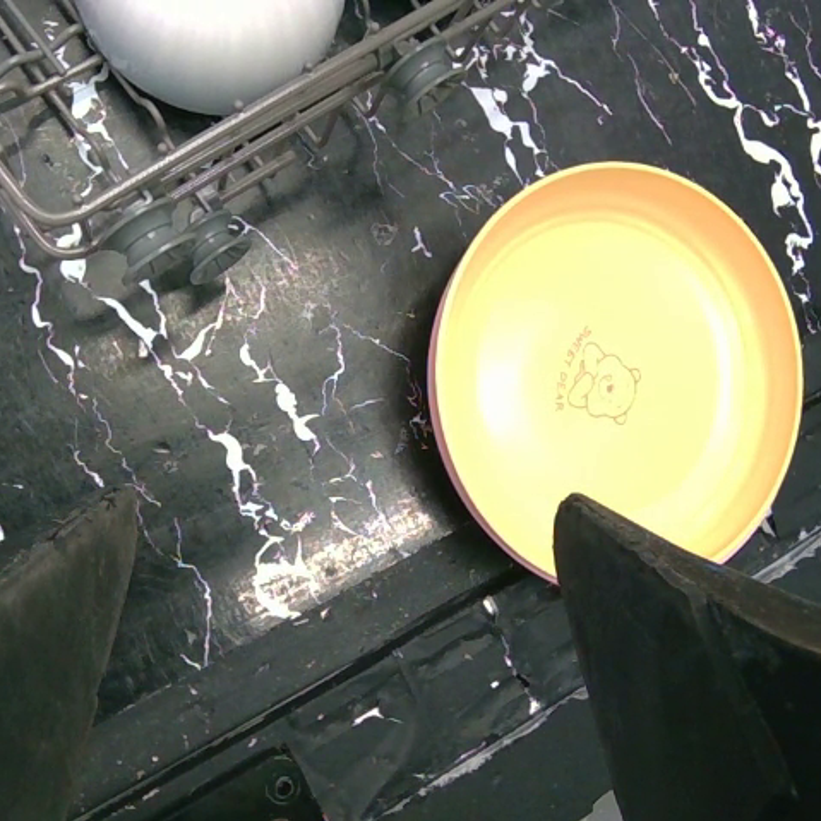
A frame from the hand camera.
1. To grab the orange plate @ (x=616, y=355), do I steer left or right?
Right.
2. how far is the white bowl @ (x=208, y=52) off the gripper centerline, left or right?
0.055m left.
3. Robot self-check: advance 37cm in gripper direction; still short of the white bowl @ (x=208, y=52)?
No.
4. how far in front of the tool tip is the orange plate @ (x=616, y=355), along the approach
0.176m.
